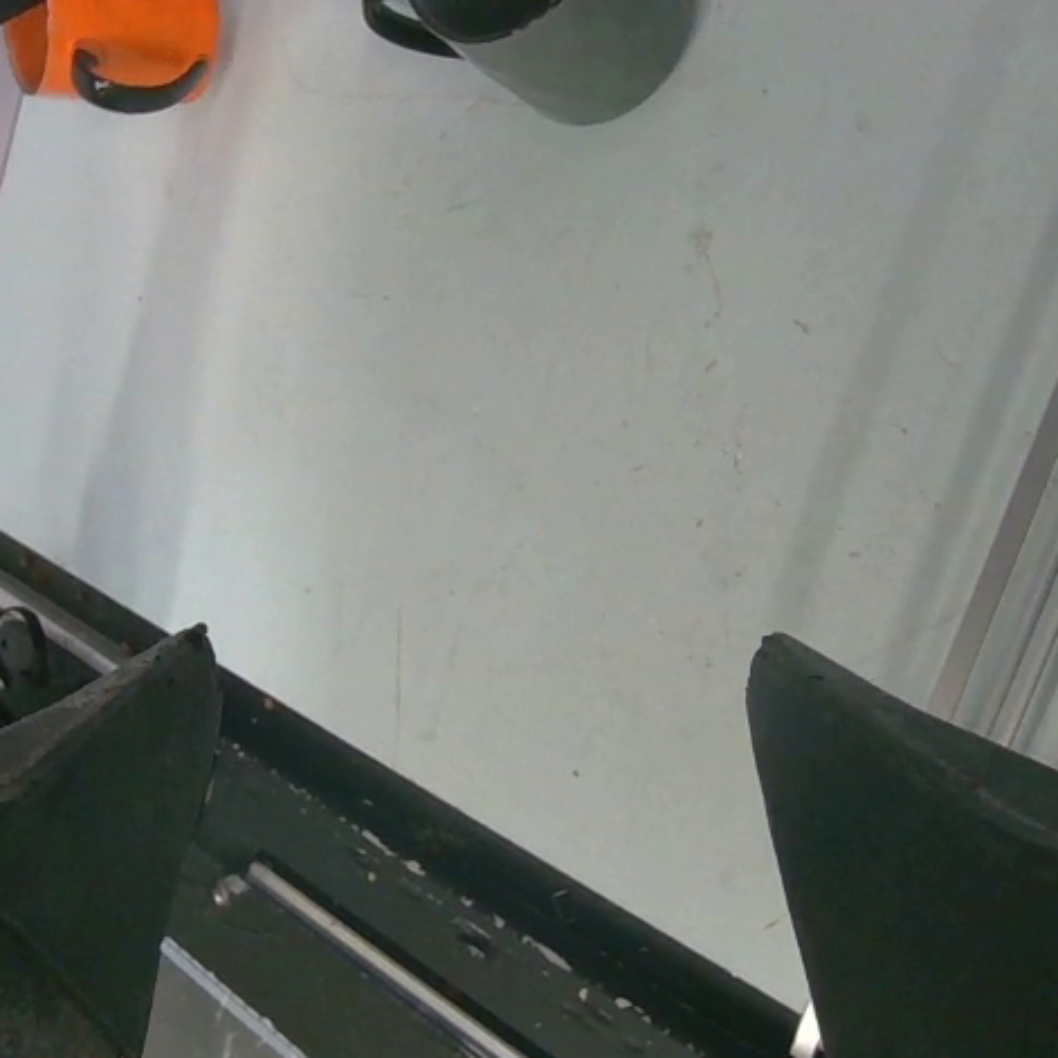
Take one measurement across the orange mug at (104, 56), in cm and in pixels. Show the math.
True size ≈ 9.7 cm
Edges: (10, 56), (214, 56)
Size in the image = 214 - 10 = 204 px
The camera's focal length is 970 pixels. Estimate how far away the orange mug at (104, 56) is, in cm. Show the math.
Depth = focal length · true size / size in the image = 970 · 9.7 / 204 = 46.1 cm
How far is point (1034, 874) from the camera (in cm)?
7.2
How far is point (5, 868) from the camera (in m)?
0.08
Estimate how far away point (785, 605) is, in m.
0.37
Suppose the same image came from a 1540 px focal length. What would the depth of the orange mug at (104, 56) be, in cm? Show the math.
Depth = focal length · true size / size in the image = 1540 · 9.7 / 204 = 73.2 cm
